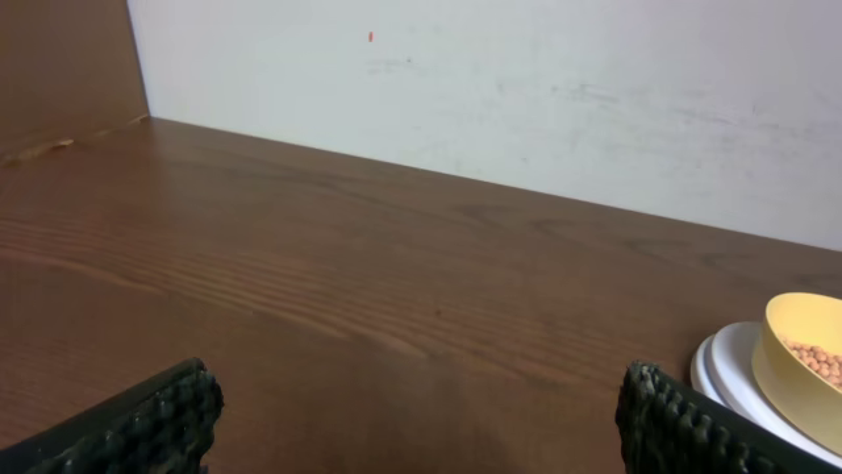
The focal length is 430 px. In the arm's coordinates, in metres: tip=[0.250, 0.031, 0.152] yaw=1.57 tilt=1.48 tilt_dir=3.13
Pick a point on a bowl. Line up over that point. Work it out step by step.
Bowl: at (803, 320)
Spot straight below the gripper: below the picture
Error right in the picture ≈ 0.290 m
Error up in the picture ≈ 0.168 m
Picture right, in the arm's axes = (cos(yaw), sin(yaw)) = (cos(1.57), sin(1.57)) = (0.001, 1.000)
Picture up, in the arm's axes = (-sin(yaw), cos(yaw)) = (-1.000, 0.001)
Move = error right × picture right + error up × picture up = 0.290 × (0.001, 1.000) + 0.168 × (-1.000, 0.001) = (-0.168, 0.290) m
New position = tip + move = (0.250, 0.031) + (-0.168, 0.290) = (0.082, 0.321) m
Distance to move = √((-0.168)² + 0.290²) = 0.335 m
Lined up before moving (within 0.02 m)? 0.335 ≥ 0.02, so no
